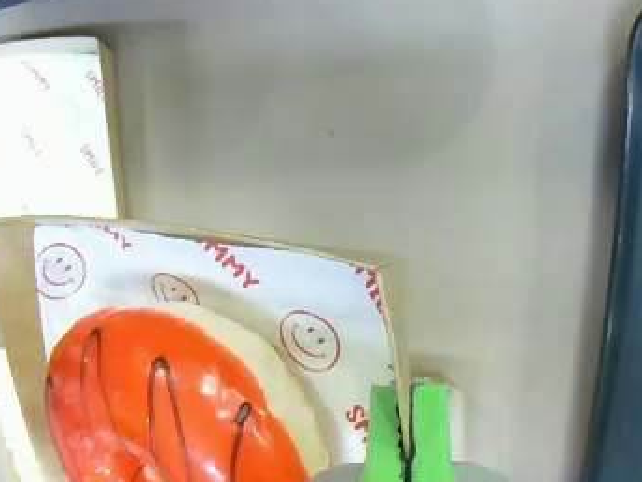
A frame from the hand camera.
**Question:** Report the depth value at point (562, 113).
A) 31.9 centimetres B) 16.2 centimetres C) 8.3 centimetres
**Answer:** A) 31.9 centimetres

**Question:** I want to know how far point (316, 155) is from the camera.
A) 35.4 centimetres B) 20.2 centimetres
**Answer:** A) 35.4 centimetres

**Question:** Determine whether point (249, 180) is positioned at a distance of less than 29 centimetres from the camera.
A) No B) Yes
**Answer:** A) No

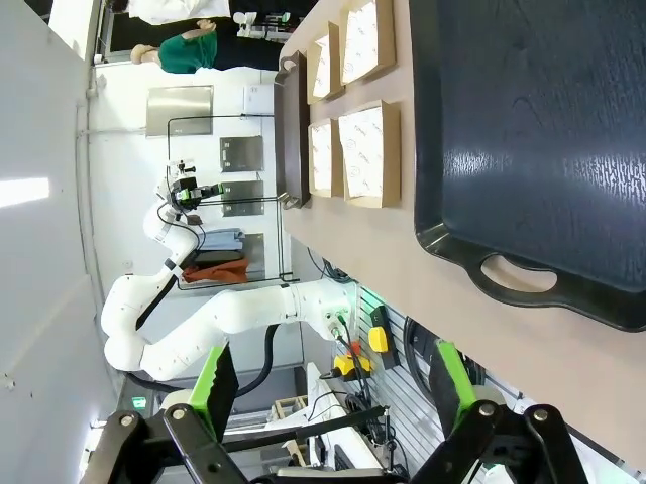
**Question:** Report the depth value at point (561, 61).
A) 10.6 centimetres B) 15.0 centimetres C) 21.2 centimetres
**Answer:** C) 21.2 centimetres

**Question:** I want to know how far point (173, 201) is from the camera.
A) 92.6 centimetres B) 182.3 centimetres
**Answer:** A) 92.6 centimetres

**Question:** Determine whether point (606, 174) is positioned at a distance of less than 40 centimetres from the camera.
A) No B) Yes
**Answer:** B) Yes

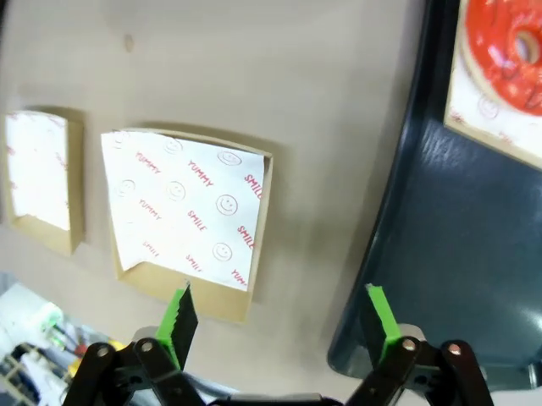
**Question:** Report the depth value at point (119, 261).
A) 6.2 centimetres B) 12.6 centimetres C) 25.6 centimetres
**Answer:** C) 25.6 centimetres

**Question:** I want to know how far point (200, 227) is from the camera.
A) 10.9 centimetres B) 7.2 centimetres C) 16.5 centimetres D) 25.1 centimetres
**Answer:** D) 25.1 centimetres

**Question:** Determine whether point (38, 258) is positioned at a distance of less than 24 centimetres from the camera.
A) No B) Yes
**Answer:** A) No

